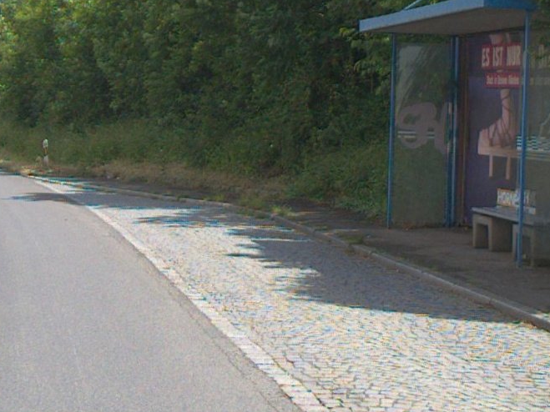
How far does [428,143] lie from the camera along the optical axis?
19.7 metres

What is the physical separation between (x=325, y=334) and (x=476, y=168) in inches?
377

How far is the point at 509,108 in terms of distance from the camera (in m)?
18.2

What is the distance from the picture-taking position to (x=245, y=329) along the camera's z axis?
1048 cm

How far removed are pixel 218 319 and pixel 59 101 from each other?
44.1m

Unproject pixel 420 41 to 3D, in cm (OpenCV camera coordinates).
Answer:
(223, -243, 2104)

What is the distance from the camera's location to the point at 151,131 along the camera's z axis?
40299 millimetres

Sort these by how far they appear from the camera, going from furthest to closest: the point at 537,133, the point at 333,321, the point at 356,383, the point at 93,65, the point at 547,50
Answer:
the point at 93,65
the point at 537,133
the point at 547,50
the point at 333,321
the point at 356,383

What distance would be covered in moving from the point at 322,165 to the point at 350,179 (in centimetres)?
101

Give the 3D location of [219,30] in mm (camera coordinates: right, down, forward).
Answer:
(-1232, -3774, 30330)

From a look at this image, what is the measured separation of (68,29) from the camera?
153 ft

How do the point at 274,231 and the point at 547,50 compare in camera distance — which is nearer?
the point at 547,50

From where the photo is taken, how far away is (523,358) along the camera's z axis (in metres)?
9.80

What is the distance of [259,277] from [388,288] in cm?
135

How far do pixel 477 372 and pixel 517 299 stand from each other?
3.53 metres

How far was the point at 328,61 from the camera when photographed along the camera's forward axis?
28.7 metres

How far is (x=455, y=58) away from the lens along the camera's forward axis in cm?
1973

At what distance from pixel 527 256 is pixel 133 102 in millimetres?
30751

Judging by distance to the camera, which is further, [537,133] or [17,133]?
[17,133]

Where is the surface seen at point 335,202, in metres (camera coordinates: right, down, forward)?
(1.10, -0.07, 25.42)

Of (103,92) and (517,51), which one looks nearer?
(517,51)

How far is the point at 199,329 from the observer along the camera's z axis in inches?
407

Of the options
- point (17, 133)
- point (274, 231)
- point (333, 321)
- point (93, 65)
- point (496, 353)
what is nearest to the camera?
point (496, 353)
